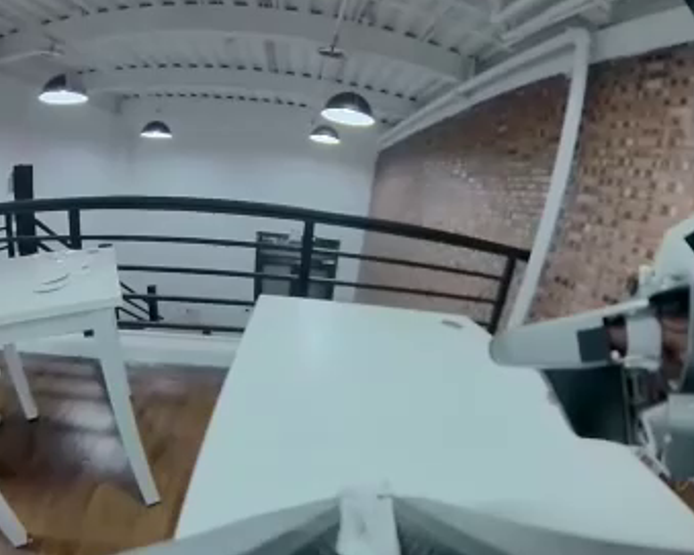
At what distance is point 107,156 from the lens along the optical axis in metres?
4.732

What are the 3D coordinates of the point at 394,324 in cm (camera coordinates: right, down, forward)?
(11.1, 10.9, 71.5)

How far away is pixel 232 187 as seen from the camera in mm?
5539

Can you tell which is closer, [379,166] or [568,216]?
[568,216]

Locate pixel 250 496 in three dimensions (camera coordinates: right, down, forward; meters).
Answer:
(-0.088, 0.189, 0.221)

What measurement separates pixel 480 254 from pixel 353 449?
2699 millimetres

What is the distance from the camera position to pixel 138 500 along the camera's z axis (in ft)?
2.568

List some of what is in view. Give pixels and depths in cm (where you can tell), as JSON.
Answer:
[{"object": "tabletop", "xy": [383, 408], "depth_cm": 38.4}, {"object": "small white table", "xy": [27, 302]}]

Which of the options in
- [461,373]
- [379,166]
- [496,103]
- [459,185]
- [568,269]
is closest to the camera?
[461,373]

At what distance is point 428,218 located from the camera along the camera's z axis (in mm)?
3774

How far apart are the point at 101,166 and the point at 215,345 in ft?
16.790

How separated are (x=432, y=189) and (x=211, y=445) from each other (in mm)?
3859

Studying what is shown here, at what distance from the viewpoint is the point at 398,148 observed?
5.054 m

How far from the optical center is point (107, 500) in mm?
745

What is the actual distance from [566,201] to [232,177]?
524.7 cm

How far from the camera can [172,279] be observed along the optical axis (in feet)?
15.956

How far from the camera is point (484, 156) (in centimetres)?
275.0

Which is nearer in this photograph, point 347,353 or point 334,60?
point 347,353
